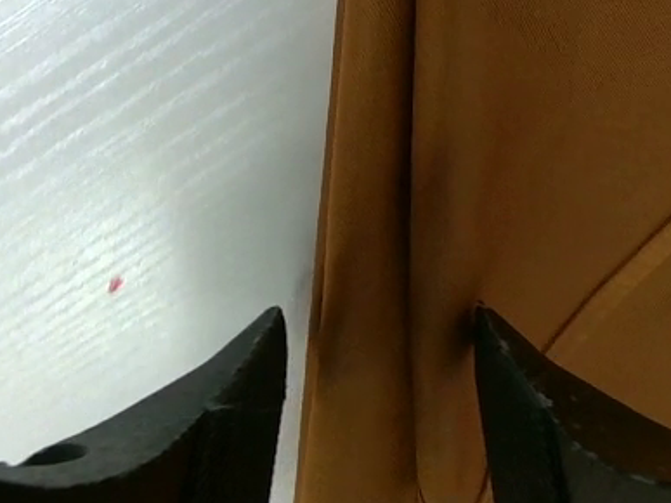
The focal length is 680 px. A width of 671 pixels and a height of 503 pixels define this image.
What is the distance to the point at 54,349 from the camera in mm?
157

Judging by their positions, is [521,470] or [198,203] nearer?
[521,470]

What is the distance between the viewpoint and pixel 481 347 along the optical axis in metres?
0.14

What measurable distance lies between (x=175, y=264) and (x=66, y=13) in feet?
0.18

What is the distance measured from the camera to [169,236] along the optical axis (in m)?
0.15

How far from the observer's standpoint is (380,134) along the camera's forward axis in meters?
0.14

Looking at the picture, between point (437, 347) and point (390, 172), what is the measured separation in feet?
0.14

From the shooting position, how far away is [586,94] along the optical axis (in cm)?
14.3

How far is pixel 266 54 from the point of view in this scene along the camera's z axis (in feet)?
0.45

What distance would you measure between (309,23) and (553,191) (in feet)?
0.21

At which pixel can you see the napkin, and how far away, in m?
[614,11], 0.136 m

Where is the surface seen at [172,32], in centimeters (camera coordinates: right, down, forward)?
(-3.2, -4.3, 13.4)

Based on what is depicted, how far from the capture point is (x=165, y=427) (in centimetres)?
8.6

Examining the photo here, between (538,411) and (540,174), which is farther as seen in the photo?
(540,174)

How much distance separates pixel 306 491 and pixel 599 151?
10.9 cm

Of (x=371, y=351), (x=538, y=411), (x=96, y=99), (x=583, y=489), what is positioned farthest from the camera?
(x=371, y=351)

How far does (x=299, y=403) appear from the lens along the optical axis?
0.17 meters

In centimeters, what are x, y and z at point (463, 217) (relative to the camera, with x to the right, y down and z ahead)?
(2.8, -0.8, 14.8)
